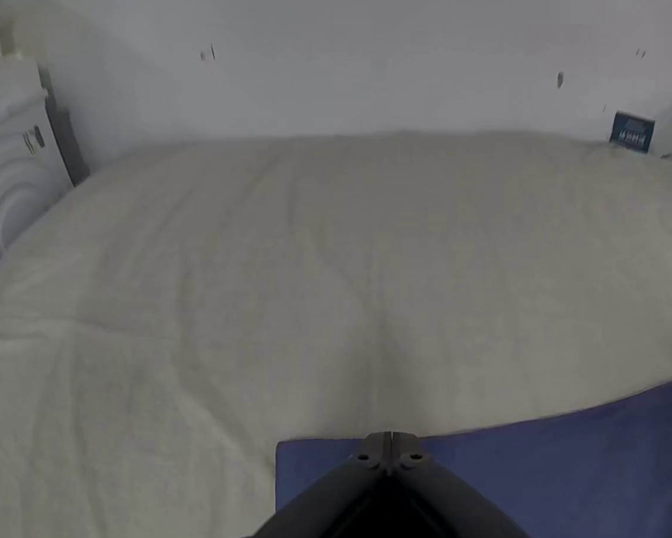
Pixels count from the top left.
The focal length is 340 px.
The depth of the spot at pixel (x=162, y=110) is 90.6 cm.
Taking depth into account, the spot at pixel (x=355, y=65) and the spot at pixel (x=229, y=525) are 94.1 cm apart.
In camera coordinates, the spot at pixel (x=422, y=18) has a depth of 67.8 cm.
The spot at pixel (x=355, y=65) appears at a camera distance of 78.6 cm.
